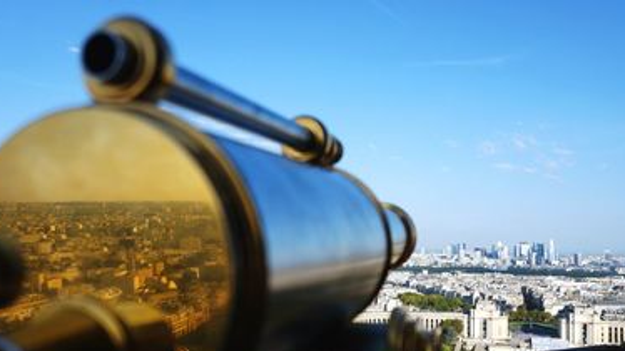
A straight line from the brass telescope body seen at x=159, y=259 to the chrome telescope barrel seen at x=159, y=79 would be 13.2 cm long.
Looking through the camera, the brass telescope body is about 64.3 cm away.
